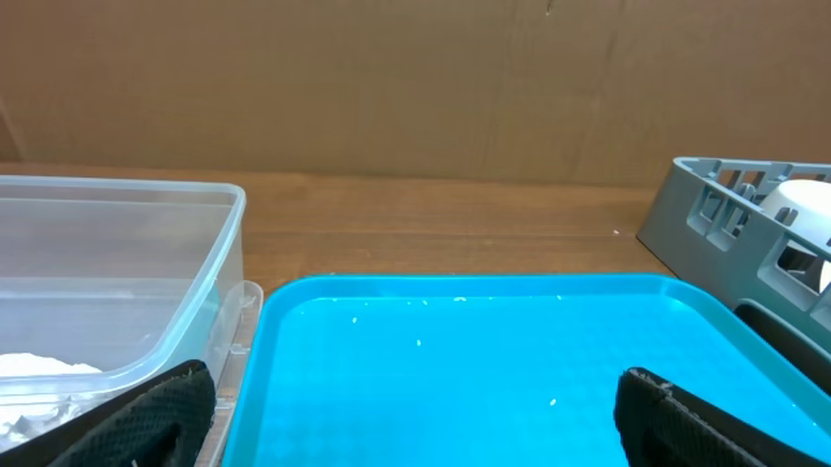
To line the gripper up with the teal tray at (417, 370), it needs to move 0.1 centimeters right.
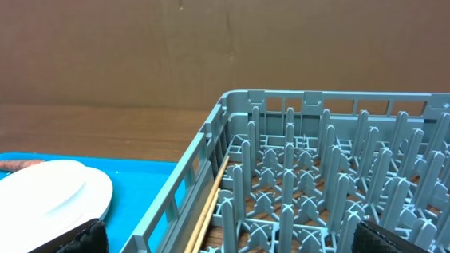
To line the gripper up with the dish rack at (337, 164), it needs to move 12.4 centimeters right.
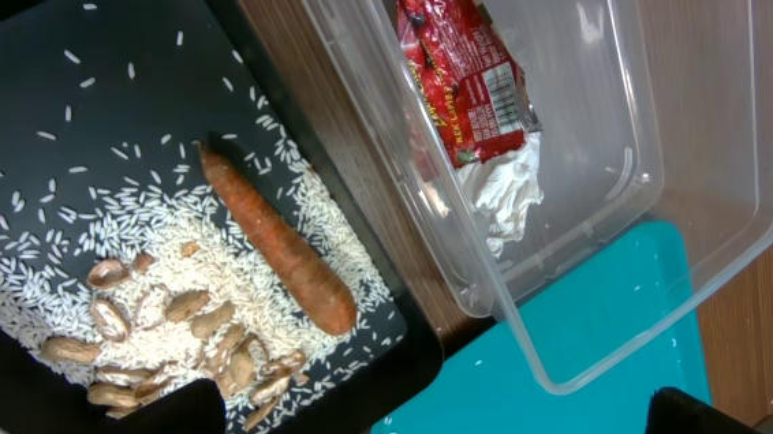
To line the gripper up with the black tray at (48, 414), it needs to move 20.0 centimeters left.
